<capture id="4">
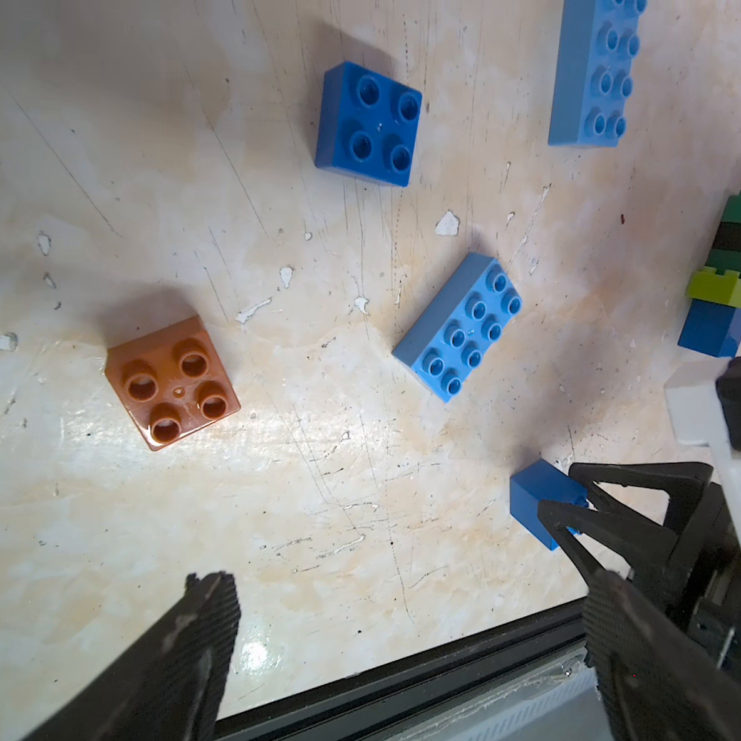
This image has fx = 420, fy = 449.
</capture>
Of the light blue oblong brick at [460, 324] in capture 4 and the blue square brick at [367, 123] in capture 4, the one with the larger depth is the light blue oblong brick.
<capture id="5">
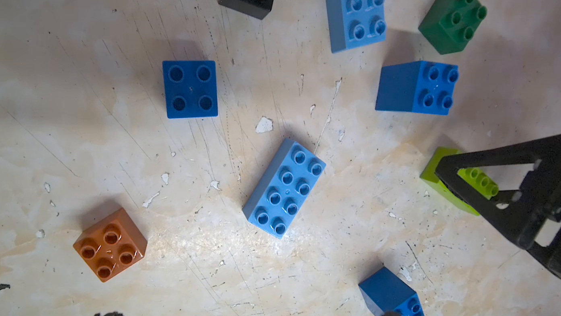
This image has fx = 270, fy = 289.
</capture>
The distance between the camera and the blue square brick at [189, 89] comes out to 6.4 in.
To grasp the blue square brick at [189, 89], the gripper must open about 1.2 in.
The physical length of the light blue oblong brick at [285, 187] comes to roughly 2.4 in.
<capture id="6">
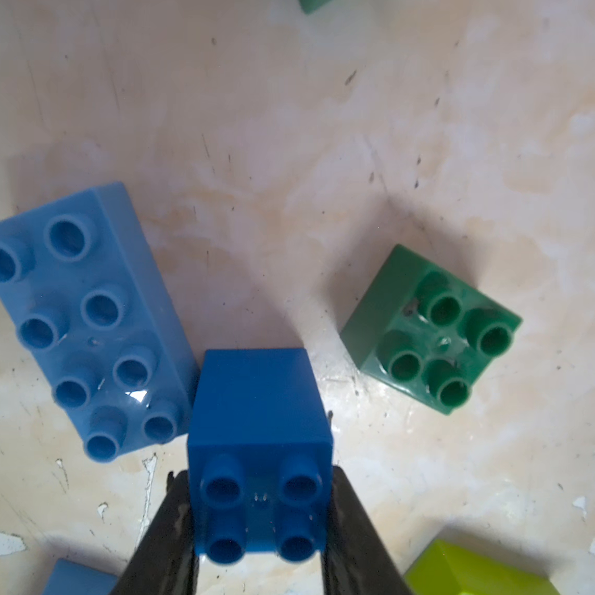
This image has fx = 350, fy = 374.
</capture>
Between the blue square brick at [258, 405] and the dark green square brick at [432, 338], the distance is 1.8 in.
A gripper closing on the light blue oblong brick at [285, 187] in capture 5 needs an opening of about 1.4 in.
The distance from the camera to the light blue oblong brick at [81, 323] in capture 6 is 3.1 in.
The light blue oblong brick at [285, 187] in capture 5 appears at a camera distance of 7.6 in.
